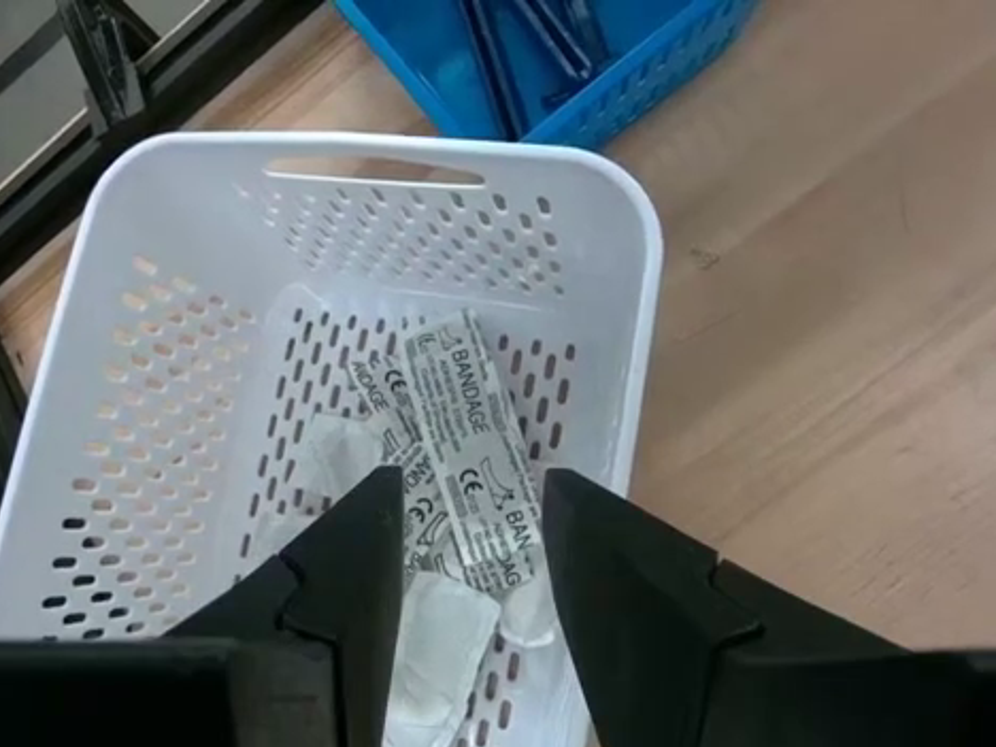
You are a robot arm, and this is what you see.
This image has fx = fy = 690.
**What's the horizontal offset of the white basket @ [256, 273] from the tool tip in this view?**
Left by 6.4 cm

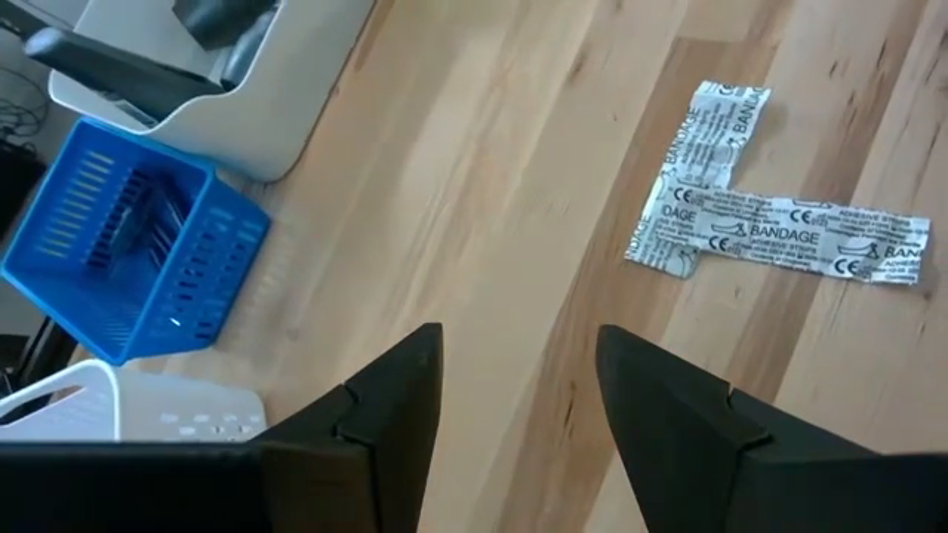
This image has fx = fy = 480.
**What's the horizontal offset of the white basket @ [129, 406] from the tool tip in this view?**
Left by 14.7 cm

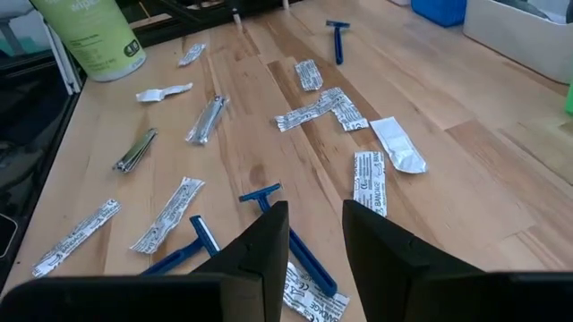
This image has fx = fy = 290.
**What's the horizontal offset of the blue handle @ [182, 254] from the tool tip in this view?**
Left by 10.5 cm

